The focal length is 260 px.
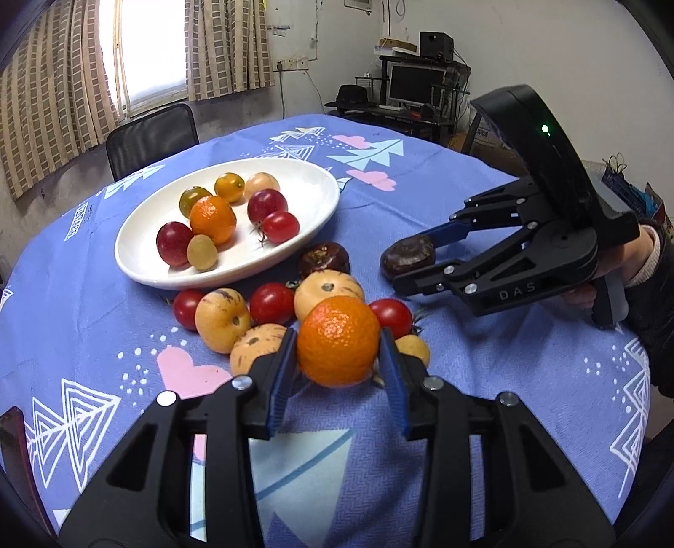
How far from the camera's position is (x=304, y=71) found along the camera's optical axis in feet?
4.144

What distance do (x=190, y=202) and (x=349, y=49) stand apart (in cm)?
178.9

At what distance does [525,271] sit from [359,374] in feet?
0.317

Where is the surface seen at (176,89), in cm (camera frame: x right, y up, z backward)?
(-80.7, 89.6, -87.7)

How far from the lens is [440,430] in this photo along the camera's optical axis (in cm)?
5.3

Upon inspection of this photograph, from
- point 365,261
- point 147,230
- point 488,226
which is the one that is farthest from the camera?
point 147,230

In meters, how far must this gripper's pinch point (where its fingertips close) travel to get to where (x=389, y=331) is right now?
0.029

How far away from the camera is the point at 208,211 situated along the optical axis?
205 millimetres

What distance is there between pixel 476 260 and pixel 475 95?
175.2cm

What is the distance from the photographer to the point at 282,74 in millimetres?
1196

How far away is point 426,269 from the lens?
166 mm

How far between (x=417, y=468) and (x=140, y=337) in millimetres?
212

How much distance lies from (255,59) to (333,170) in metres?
1.136

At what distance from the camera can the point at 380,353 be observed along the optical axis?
0.115 metres

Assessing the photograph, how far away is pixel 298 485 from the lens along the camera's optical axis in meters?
0.093

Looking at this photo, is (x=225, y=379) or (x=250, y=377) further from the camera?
(x=225, y=379)

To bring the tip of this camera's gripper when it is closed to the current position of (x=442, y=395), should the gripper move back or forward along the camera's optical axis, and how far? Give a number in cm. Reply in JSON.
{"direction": "back", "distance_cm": 6.4}

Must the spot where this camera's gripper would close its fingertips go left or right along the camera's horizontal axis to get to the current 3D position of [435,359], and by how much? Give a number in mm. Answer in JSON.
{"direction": "right", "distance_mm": 63}

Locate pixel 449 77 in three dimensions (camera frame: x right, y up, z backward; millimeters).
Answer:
(633, 1067, -1059)

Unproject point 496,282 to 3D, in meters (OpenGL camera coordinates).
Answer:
(0.082, -0.007, -0.114)

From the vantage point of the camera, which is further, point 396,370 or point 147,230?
point 147,230

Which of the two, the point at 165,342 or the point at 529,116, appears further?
the point at 165,342

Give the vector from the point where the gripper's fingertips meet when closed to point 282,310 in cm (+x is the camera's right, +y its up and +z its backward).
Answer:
(-3.5, 0.7, -3.4)

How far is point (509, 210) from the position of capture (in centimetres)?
16.3

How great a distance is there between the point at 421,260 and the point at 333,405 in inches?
4.69

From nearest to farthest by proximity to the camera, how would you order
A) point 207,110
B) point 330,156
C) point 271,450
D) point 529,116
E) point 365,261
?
1. point 529,116
2. point 271,450
3. point 365,261
4. point 330,156
5. point 207,110

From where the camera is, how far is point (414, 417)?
0.063 metres
